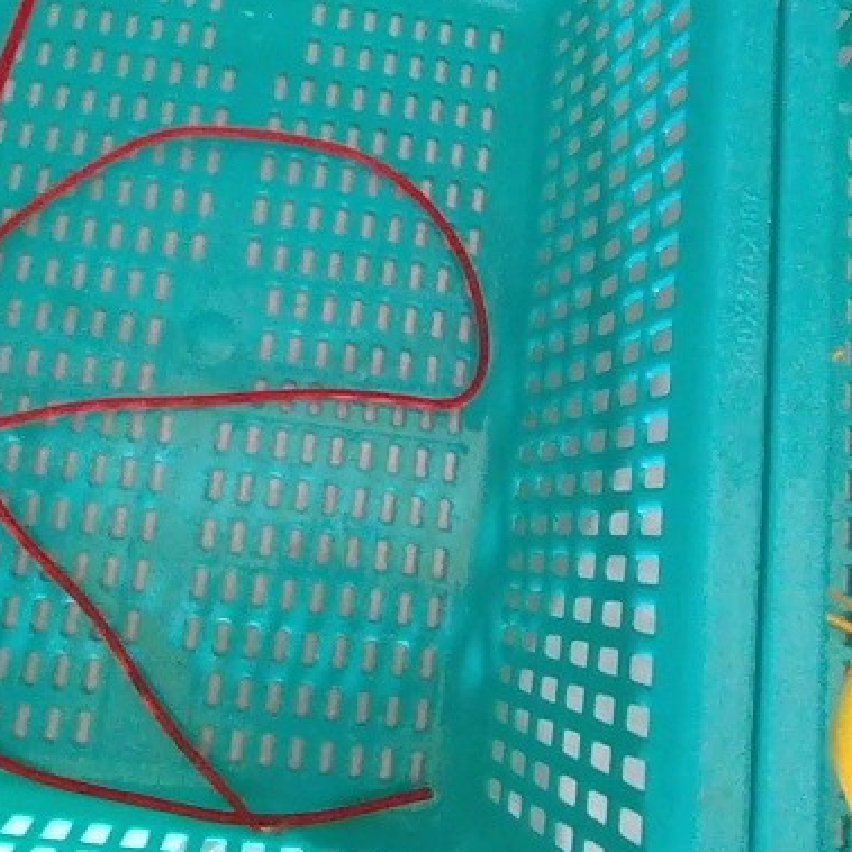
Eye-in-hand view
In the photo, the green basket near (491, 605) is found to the right of the gripper.
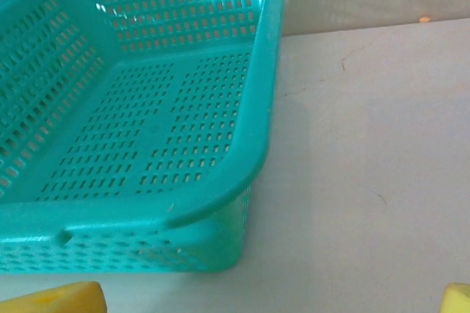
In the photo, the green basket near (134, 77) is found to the left of the gripper.
